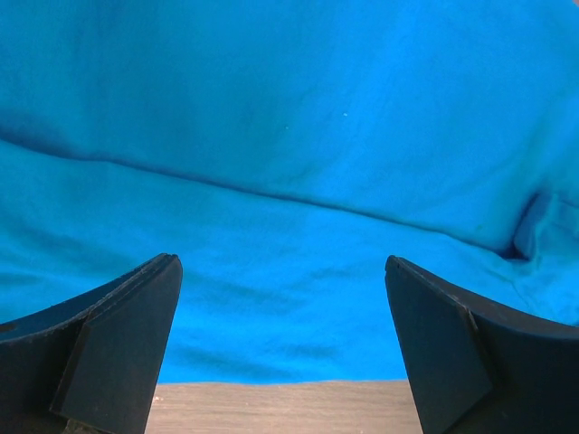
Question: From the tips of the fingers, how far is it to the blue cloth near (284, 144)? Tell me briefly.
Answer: Distance is 81 millimetres.

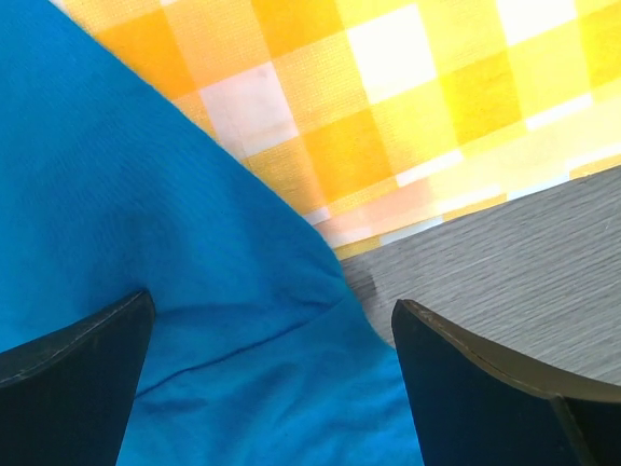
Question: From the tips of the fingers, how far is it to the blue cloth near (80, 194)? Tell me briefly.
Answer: Distance is 73 millimetres.

